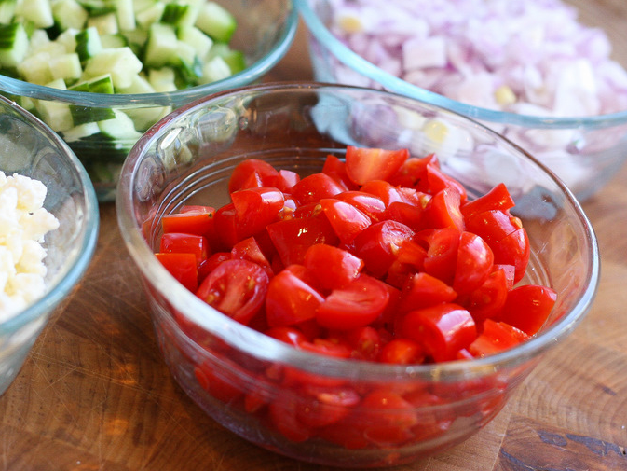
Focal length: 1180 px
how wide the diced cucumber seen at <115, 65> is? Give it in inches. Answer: 0.5 in
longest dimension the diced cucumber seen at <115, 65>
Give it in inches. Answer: 0.7 in
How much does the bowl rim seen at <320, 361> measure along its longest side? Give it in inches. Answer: 4.5 in
